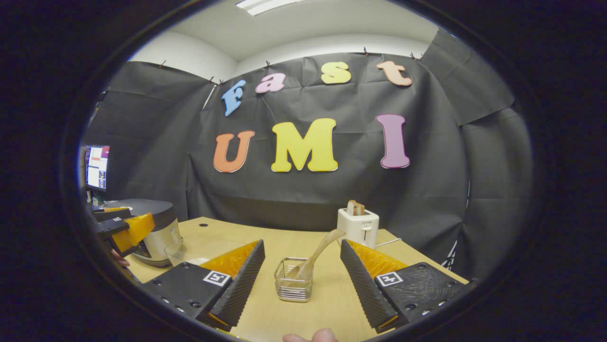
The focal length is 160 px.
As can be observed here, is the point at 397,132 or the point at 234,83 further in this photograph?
the point at 234,83

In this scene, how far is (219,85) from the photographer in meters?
1.134

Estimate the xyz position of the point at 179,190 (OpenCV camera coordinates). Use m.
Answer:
(-1.007, 0.053, 0.977)

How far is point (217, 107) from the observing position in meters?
1.072

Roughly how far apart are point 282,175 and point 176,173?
94.8cm

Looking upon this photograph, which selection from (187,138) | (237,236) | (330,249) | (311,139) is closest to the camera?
(330,249)

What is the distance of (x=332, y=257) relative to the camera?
475 millimetres

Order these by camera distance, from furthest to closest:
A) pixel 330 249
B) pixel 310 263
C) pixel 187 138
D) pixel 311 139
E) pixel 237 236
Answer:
pixel 187 138, pixel 311 139, pixel 237 236, pixel 330 249, pixel 310 263

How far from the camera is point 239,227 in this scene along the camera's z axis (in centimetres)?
79.1

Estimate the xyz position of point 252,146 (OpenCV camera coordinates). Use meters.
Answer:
(-0.306, -0.270, 0.889)

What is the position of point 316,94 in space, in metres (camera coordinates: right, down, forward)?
(0.086, -0.618, 0.788)

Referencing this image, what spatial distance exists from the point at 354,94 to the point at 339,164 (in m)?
0.484

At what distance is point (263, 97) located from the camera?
3.029 feet

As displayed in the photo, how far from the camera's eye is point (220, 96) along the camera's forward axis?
108.6 cm

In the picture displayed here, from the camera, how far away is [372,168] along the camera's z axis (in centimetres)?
66.0

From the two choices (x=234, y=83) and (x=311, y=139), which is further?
(x=234, y=83)

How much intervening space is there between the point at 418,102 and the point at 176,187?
71.48 inches

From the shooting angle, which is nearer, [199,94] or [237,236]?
[237,236]

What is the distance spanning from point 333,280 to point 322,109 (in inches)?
34.47

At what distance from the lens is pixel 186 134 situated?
3.328 ft

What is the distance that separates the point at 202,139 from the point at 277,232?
105.1 centimetres

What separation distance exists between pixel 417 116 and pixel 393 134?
22.3 centimetres

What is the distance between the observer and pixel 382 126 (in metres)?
0.637
